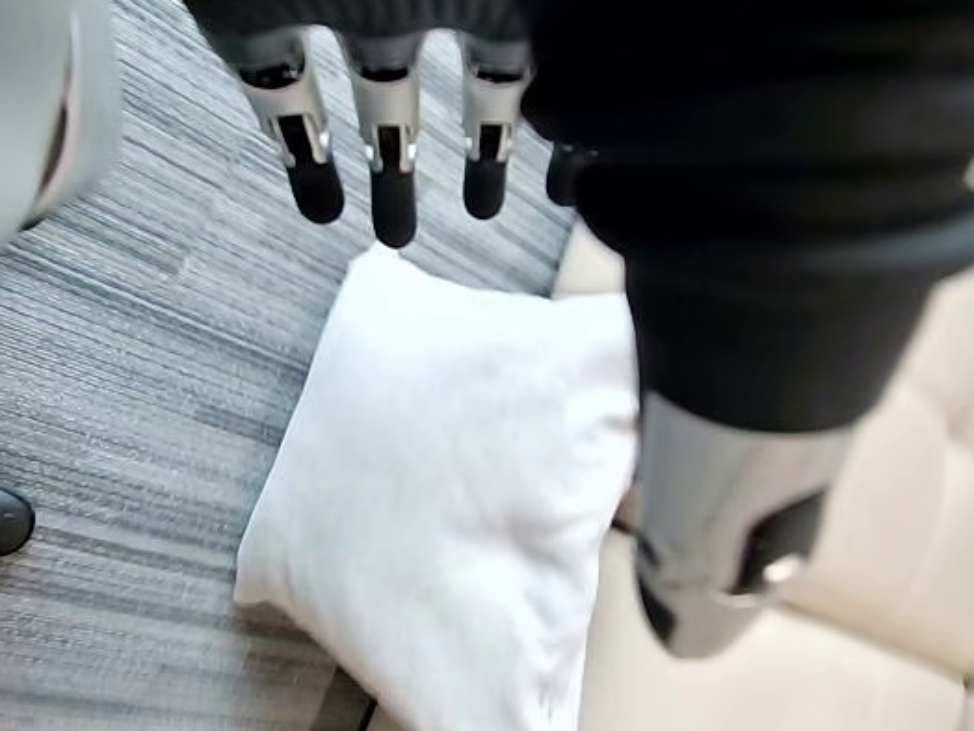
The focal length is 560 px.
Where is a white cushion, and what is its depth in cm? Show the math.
Position in the image: (445, 493)
Endpoints: (394, 716), (479, 291)
Size in pixels = sqrt((479 - 394)**2 + (716 - 291)**2) = 433 px
True size ~ 32.8 cm
Distance = focal length * true size / size in pixels = 560 * 32.8 / 433 = 42.4 cm
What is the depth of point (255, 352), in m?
0.589
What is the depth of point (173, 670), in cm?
57.1
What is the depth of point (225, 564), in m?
0.589
